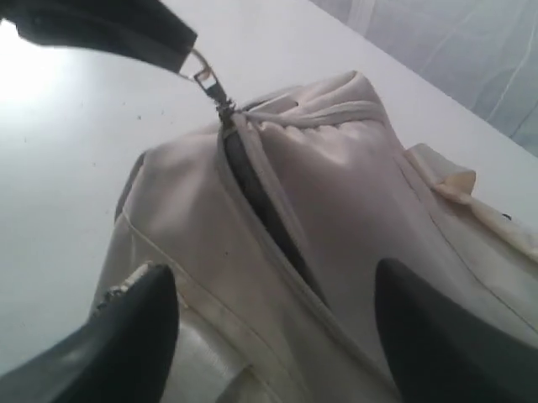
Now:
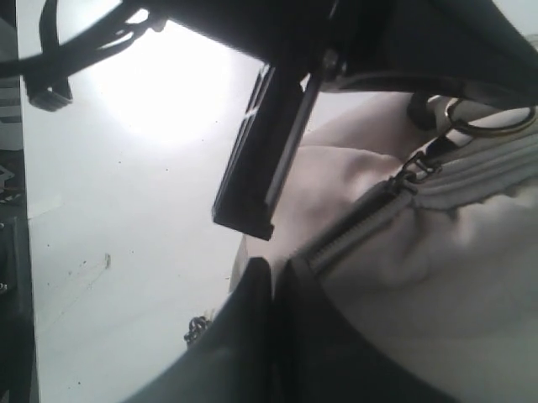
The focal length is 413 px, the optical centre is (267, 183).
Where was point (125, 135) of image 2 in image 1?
out of view
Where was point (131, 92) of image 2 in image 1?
out of view
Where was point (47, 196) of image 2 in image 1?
out of view
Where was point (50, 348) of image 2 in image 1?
out of view
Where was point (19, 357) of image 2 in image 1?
out of view
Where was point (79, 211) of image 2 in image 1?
out of view
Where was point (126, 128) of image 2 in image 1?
out of view
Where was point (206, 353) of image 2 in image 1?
on the gripper
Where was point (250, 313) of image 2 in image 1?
on the gripper
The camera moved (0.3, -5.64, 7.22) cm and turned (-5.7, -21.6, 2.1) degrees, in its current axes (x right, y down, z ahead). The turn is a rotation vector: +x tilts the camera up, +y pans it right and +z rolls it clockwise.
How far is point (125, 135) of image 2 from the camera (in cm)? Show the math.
Same point in image 1: out of view, so can't triangulate
Depth ≈ 47.2 cm
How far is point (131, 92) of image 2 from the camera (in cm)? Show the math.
Same point in image 1: out of view, so can't triangulate
Depth ≈ 52.3 cm
